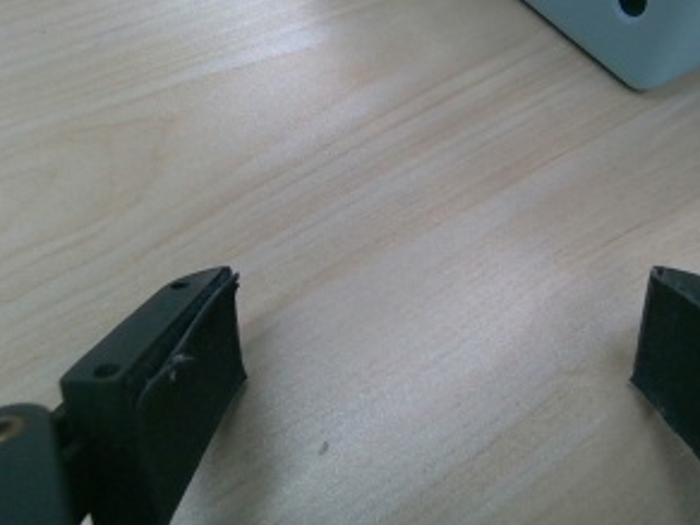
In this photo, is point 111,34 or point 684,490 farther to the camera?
point 111,34

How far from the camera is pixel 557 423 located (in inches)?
4.13

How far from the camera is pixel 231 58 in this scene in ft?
0.525

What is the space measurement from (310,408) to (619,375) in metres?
0.067

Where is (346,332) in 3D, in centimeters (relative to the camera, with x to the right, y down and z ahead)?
(-0.1, 1.6, 11.6)

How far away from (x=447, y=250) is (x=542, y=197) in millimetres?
31

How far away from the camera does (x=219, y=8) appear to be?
0.172m

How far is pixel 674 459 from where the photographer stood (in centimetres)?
10.0

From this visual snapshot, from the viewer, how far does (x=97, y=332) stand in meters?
0.120

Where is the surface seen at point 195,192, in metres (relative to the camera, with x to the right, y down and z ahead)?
(-0.040, -0.018, 0.137)

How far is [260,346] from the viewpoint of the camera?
0.380ft

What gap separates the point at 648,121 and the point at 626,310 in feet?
0.204

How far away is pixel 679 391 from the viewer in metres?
0.080

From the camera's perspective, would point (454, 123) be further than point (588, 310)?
Yes

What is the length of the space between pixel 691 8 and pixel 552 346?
0.297ft

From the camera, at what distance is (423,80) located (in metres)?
0.153

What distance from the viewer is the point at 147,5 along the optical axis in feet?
0.570

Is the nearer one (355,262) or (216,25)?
(355,262)

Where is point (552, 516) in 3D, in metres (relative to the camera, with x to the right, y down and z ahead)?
(0.039, 0.049, 0.097)

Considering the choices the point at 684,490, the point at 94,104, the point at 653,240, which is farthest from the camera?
the point at 94,104

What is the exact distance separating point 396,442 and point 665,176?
100mm

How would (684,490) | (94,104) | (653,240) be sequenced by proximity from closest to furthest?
(684,490), (653,240), (94,104)

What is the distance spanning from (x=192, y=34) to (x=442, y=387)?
133mm
